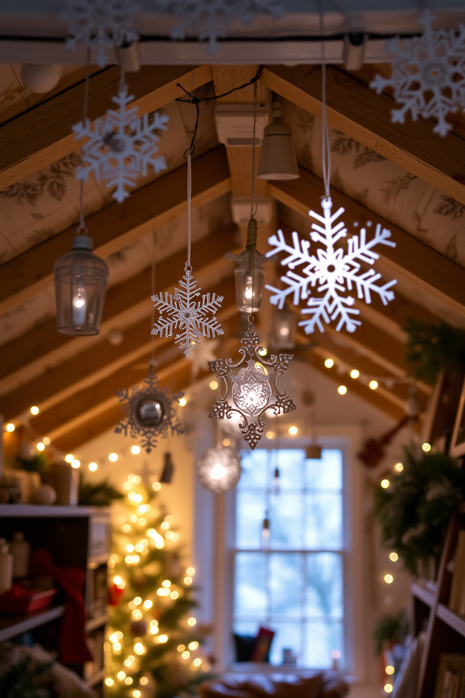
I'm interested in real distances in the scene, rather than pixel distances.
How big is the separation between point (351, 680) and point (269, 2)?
571 cm

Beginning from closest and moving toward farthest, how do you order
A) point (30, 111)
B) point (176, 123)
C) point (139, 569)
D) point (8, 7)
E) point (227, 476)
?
point (8, 7) → point (30, 111) → point (176, 123) → point (227, 476) → point (139, 569)

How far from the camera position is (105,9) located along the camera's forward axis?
47.8 inches

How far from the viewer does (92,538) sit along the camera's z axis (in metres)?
4.25

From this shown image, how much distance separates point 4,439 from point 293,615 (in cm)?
326

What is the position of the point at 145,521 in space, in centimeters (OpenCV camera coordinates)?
(-74, 146, 559)

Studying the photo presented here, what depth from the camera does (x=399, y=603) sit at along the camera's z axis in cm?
575

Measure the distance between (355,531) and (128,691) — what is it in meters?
2.34

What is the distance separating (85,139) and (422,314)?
7.32 ft

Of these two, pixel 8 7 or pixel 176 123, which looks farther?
pixel 176 123

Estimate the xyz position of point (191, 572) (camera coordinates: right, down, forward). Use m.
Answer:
(-0.36, 1.94, 5.70)

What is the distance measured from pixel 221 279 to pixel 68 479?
1756 mm

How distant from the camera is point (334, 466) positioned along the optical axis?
614 centimetres

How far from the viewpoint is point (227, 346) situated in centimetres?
581

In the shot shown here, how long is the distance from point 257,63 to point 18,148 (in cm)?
103

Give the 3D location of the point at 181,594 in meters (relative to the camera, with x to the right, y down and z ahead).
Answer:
(-0.43, 2.04, 5.46)

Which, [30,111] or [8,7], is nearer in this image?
[8,7]

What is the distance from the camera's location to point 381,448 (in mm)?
5977

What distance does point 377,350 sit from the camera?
4473 millimetres

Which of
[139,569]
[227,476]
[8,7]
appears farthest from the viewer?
[139,569]

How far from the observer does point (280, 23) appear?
50.3 inches

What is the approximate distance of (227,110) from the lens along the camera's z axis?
2.41 m

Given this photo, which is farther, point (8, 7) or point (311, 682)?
point (311, 682)
